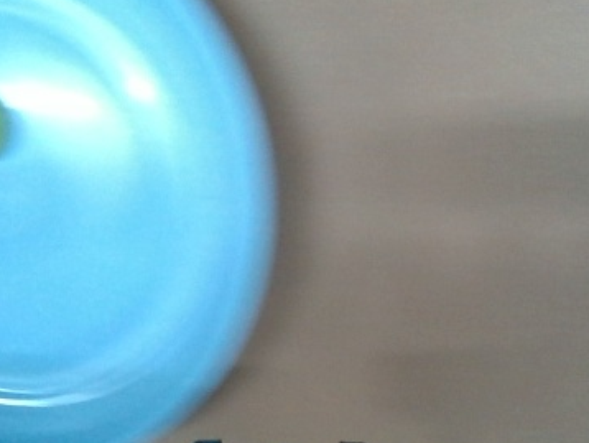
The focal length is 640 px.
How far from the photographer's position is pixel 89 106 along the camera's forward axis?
0.22 metres

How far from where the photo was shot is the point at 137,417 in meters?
0.22

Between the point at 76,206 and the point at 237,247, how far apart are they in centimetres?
6.3

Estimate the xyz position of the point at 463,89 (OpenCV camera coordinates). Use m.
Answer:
(0.055, -0.043, 0.210)

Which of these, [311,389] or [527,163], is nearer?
[527,163]

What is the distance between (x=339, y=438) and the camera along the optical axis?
0.775 ft

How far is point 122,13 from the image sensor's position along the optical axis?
0.21m

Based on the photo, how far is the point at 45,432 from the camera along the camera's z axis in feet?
0.75

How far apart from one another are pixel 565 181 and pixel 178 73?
5.21 inches

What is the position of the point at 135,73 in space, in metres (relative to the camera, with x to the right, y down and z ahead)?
(-0.052, -0.049, 0.216)

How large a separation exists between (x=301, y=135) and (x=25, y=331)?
12.5 cm

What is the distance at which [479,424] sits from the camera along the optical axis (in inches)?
9.03

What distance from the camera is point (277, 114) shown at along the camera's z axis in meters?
0.22

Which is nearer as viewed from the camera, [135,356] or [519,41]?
[519,41]

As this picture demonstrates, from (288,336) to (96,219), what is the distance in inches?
3.14

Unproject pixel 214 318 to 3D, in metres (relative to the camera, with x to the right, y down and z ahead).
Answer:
(-0.026, 0.032, 0.211)

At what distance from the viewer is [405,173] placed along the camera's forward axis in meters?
0.22

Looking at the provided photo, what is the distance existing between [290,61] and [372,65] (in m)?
0.03

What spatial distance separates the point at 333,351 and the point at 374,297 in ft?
0.08

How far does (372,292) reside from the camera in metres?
0.23
